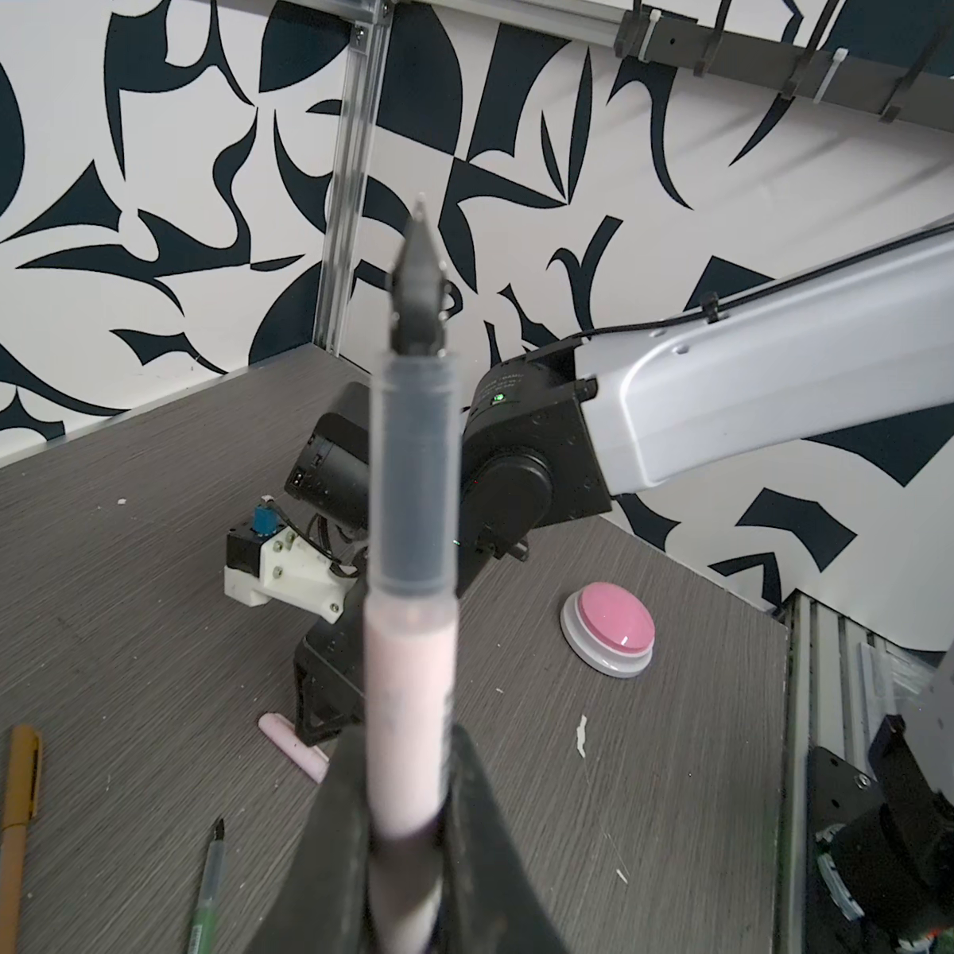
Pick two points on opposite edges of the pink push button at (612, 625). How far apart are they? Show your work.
Actual size: about 7.9 cm
Opposite edges: (581, 657), (639, 600)
Apparent size = sqrt((639 - 581)^2 + (657 - 600)^2) = 81 px
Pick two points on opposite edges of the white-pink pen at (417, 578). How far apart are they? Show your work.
Actual size: about 1.0 cm
Opposite edges: (369, 578), (456, 579)
Apparent size = sqrt((456 - 369)^2 + (579 - 578)^2) = 87 px
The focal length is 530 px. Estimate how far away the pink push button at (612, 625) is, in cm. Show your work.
Distance = focal length * actual size / apparent size = 530 * 7.9 / 81 = 51.7 cm
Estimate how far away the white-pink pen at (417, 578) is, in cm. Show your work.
Distance = focal length * actual size / apparent size = 530 * 1.0 / 87 = 6.1 cm
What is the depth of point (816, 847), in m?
0.39
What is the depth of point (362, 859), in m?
0.07
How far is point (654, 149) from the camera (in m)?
0.56
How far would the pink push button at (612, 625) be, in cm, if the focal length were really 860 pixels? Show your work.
Distance = focal length * actual size / apparent size = 860 * 7.9 / 81 = 83.9 cm
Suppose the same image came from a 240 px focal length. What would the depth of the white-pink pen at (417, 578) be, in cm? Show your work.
Distance = focal length * actual size / apparent size = 240 * 1.0 / 87 = 2.8 cm
